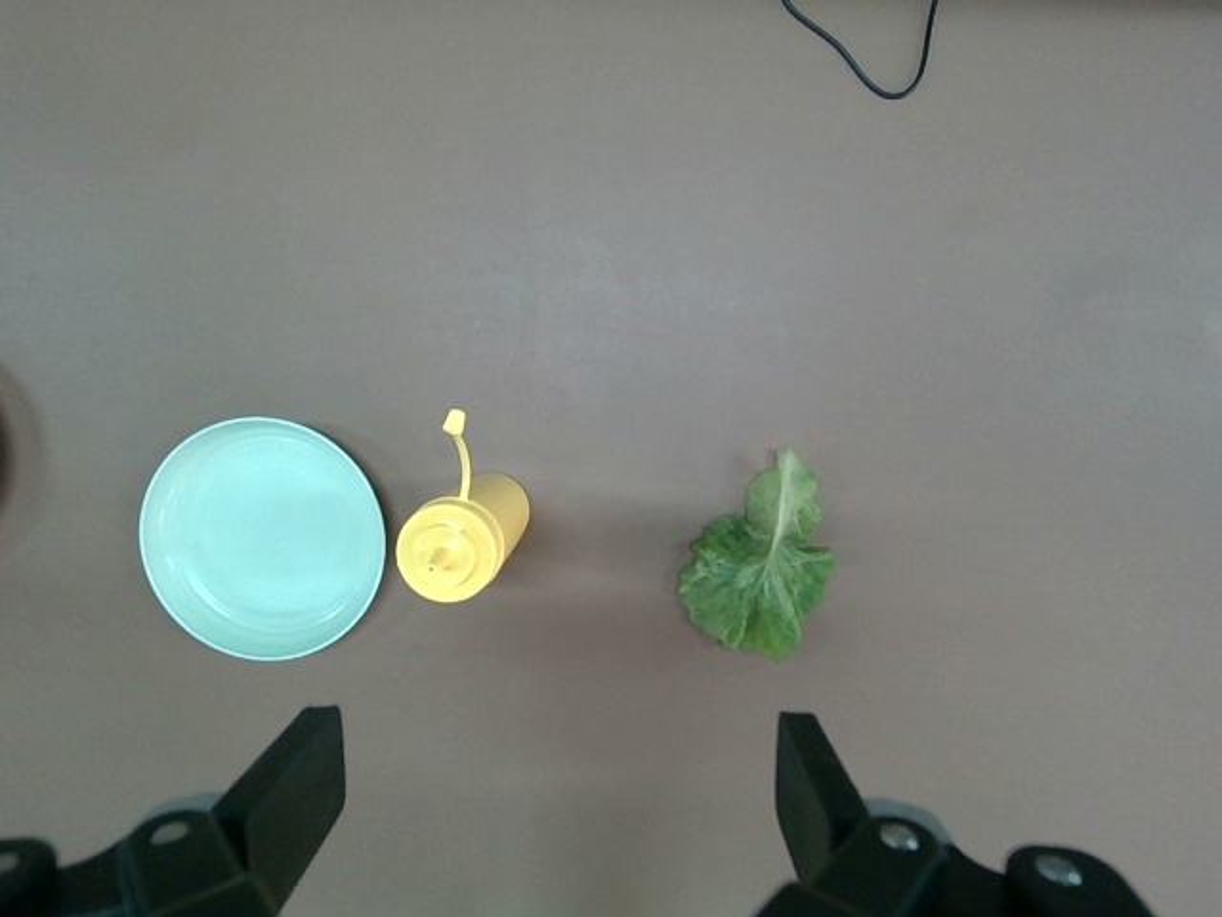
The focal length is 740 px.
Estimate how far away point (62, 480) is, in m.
0.610
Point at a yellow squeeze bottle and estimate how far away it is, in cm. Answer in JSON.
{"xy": [451, 549], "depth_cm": 43.8}
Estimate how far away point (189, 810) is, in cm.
11.7
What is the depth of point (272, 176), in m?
0.585
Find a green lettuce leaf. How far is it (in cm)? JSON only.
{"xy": [757, 574], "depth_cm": 59.6}
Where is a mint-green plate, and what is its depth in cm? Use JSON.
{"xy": [260, 516], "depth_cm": 60.3}
